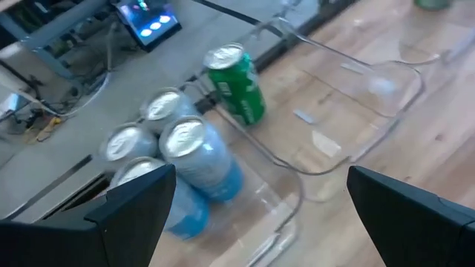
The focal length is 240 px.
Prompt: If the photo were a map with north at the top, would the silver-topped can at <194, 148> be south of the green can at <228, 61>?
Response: yes

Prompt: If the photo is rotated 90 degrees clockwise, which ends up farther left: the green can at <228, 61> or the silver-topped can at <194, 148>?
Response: the silver-topped can

